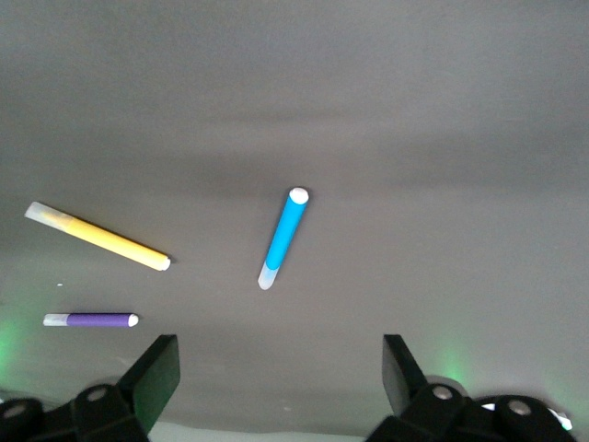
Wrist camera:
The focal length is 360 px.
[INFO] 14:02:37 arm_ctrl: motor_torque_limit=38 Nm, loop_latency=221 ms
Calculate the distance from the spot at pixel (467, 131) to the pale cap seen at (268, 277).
Roughly 222 millimeters.

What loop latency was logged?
The logged loop latency was 221 ms.

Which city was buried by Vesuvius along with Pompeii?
Herculaneum was also buried by the eruption of Vesuvius in AD 79.

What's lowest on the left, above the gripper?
A purple and white marker-like stick

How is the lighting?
Dim and soft, with faint green glows

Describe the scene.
Three marker-like sticks, one yellow, one blue and one purple, lie apart on a plain grey surface. Each has whitish ends. Two black gripper fingers reach in from the bottom corners.

